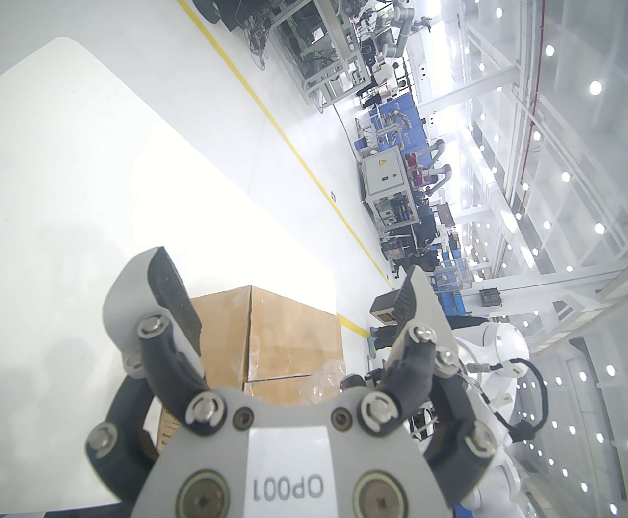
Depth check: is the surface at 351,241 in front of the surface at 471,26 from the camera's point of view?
Yes.
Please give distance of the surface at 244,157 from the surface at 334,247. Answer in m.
1.61 meters.
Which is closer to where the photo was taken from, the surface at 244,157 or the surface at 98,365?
The surface at 98,365.
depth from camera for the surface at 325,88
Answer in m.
3.55 meters.
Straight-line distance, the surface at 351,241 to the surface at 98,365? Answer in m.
3.53 meters.
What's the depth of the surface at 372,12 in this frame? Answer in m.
3.18 meters.
